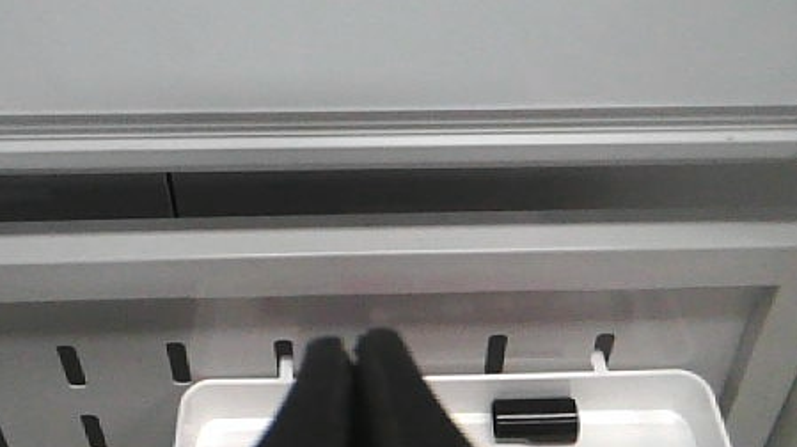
### As a diptych made by cutting this image in two, which panel omits the loose black cap seen at (535, 419), left or right?
left

### For someone being photographed and looking back at this camera, is the loose black cap seen at (535, 419) on their right or left?
left

